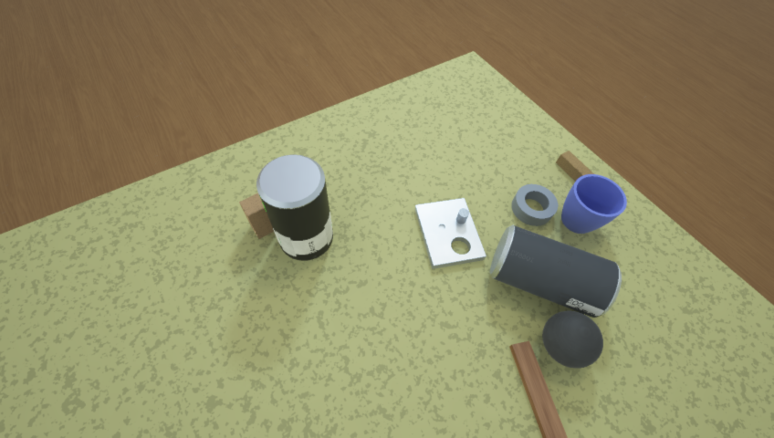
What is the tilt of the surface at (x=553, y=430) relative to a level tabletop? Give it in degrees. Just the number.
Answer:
0
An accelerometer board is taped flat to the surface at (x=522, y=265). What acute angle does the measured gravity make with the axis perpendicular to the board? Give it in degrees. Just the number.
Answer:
43
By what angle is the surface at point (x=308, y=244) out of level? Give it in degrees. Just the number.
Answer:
90
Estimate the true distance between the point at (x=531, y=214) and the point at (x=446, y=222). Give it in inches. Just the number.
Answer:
4
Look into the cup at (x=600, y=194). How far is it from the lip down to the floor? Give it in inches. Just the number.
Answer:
2
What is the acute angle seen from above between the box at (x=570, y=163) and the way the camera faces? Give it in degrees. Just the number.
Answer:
35
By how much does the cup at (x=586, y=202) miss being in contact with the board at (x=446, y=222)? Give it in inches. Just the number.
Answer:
5
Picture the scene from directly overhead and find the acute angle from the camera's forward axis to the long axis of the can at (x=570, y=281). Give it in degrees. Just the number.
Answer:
72
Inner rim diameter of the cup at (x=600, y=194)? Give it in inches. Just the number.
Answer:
2
